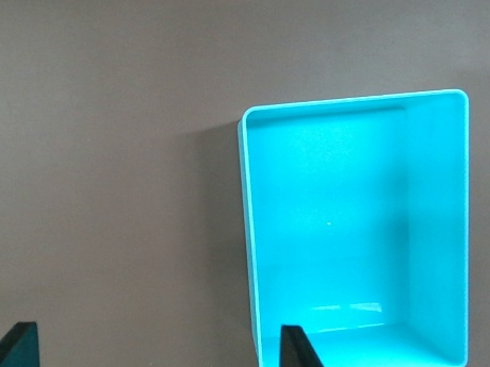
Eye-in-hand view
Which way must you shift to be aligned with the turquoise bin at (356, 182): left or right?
Right.
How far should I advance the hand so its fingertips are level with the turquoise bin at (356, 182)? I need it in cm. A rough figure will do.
About 38cm.
